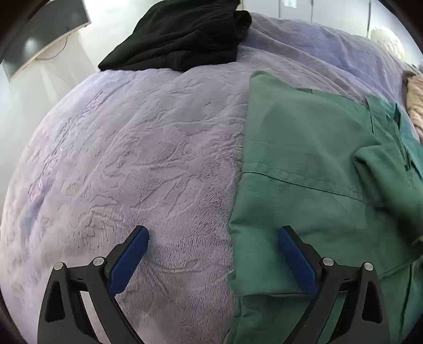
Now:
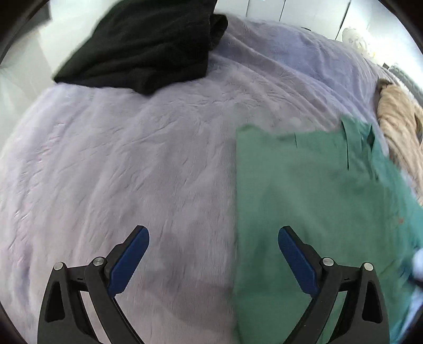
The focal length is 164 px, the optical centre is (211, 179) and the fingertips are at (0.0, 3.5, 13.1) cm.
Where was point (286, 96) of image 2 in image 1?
[307, 72]
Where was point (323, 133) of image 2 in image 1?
[343, 98]
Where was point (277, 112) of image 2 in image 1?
[295, 79]
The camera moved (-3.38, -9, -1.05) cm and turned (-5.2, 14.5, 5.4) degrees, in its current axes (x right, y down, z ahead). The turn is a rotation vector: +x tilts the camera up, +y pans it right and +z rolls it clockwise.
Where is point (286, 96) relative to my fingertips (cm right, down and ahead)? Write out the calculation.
Match in image 1: (307, 72)
Lens distortion: too large to triangulate
Depth ≈ 25.5 cm
Right of the camera ≈ 14.2 cm
Down from the camera ≈ -15.6 cm
From the fingertips = (right, down, depth) - fingertips = (14.2, -15.6, 25.5) - (0.0, 3.5, 13.1) = (14.2, -19.1, 12.4) cm
If I closed now, would that point be between the fingertips? no
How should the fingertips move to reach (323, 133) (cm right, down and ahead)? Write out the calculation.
Match in image 1: (343, 98)
Lens distortion: too large to triangulate
Depth ≈ 21.1 cm
Right of the camera ≈ 18.1 cm
Down from the camera ≈ -7.4 cm
From the fingertips = (right, down, depth) - fingertips = (18.1, -7.4, 21.1) - (0.0, 3.5, 13.1) = (18.1, -10.9, 8.0) cm
If I closed now, would that point be between the fingertips? no
